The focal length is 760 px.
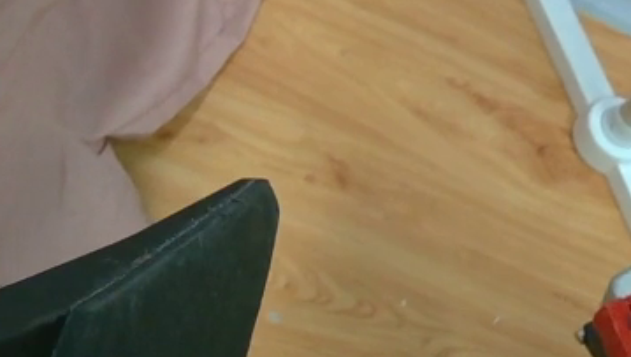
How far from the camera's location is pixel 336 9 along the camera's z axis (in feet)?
1.91

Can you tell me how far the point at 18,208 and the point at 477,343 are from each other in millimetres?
276

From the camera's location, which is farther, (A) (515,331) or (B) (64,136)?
(A) (515,331)

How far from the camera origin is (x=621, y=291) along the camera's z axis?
0.774 ft

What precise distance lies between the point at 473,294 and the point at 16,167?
280mm

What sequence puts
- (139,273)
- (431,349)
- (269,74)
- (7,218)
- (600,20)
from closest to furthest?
(139,273) < (7,218) < (431,349) < (269,74) < (600,20)

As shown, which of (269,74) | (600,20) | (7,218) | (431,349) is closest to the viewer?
(7,218)

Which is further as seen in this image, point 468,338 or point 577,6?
point 577,6

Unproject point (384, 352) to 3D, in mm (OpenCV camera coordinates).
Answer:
(44, 108, 484)

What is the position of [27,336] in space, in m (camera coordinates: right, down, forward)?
(-0.027, 0.015, 0.084)

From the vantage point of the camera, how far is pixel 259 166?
0.52m

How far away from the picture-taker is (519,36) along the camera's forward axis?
60.6cm

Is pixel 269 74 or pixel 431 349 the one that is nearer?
pixel 431 349

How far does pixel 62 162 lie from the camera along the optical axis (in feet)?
1.39

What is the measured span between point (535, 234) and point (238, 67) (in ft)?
0.79

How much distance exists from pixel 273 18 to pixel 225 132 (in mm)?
100

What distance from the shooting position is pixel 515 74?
0.59 meters

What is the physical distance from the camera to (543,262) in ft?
1.73

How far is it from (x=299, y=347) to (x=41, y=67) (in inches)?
8.31

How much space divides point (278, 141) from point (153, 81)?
93 millimetres

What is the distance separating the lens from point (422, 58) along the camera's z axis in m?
0.58

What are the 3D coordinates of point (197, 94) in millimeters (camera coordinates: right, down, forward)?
(-72, -55, 515)

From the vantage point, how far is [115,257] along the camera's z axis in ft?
0.37
